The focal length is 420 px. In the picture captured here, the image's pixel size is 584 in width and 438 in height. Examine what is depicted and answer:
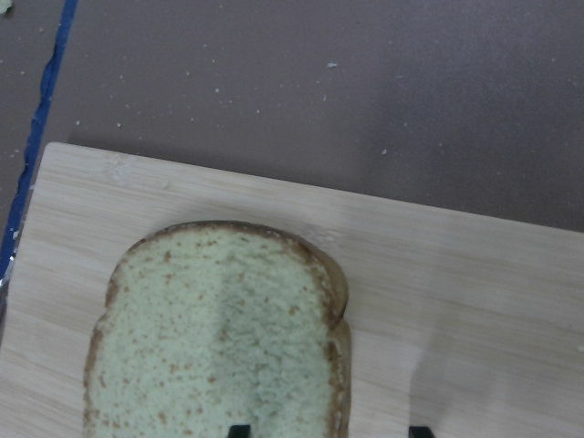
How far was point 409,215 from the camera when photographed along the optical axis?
0.567ft

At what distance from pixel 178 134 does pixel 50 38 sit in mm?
117

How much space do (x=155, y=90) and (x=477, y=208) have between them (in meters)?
0.178

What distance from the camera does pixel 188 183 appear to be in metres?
0.203

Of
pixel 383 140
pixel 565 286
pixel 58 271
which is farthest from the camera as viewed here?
pixel 58 271

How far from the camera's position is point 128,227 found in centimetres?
20.9

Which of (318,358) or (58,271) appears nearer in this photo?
(318,358)

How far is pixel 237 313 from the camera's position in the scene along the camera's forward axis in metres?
0.167

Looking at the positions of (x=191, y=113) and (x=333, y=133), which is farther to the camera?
(x=191, y=113)

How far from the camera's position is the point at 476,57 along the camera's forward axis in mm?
187

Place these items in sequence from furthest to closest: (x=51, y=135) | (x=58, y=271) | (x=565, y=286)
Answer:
(x=51, y=135) → (x=58, y=271) → (x=565, y=286)

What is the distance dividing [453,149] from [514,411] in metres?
0.107

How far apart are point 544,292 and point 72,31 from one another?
287mm

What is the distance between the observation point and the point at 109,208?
213mm

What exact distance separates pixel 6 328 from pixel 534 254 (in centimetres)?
25.4

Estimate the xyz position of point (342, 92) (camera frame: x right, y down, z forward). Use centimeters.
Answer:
(2.4, -6.0, 20.3)

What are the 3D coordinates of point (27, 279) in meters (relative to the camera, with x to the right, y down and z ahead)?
(-0.140, 0.033, 0.222)

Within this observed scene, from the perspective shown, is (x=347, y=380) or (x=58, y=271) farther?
(x=58, y=271)

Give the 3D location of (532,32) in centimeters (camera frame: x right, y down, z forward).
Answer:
(10.4, -8.0, 18.2)

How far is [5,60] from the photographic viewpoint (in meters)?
0.271

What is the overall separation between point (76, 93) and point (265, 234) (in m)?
0.165

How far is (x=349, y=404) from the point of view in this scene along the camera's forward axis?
0.165 meters

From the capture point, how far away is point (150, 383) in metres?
0.173
